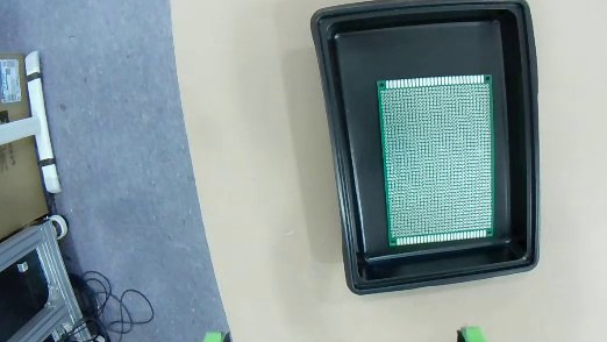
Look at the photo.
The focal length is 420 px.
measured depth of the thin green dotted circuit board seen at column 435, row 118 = 27.9cm
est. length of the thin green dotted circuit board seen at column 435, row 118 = 11.9cm
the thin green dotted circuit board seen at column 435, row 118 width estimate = 7.8cm
